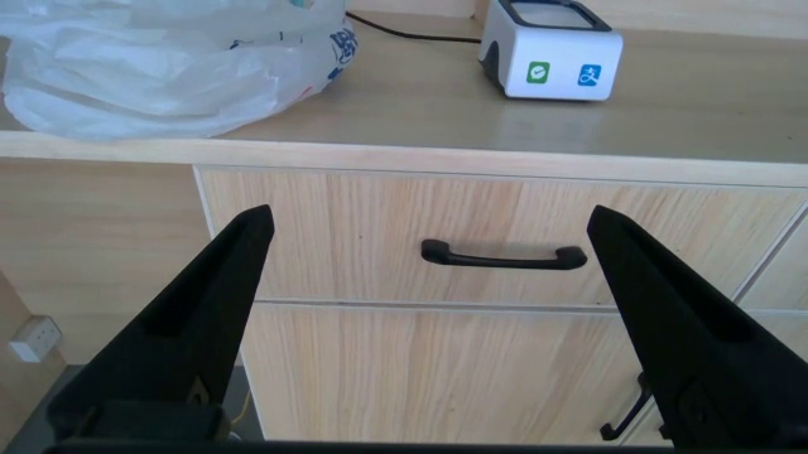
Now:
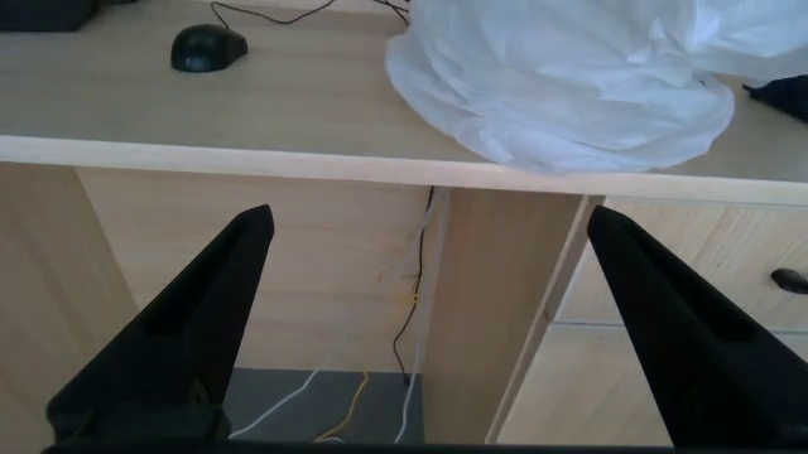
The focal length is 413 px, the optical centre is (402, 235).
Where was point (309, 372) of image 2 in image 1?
hidden
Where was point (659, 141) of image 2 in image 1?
[183, 106]
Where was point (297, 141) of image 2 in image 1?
out of view
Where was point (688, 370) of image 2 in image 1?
on the gripper
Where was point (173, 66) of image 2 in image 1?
out of view
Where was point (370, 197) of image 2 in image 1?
hidden
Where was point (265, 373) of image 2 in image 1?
hidden
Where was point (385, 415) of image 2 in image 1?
hidden
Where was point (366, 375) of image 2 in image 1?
hidden
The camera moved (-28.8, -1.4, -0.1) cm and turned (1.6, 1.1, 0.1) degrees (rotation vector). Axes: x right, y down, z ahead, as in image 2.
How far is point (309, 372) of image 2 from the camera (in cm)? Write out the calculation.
Match in image 1: hidden, so can't triangulate
Depth by eye ≈ 107.8 cm
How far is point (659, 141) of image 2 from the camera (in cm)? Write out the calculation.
Match in image 1: (183, 106)
Lens distortion: small
Without the rotation = (183, 106) rotated by (-1.6, -1.1, -0.1) degrees = (174, 118)
Disparity in x = 174 − 659 = -485 px
Pixels from centre = 174 − 402 = -228 px
Depth = (focal length × move right − pixels from centre × move ahead) ÷ disparity = (413 × (-28.8) − (-228) × (-0.1)) ÷ (-485) = (-11894.4 − 22.8) ÷ (-485) = -11917.2 ÷ (-485) = 24.6 cm
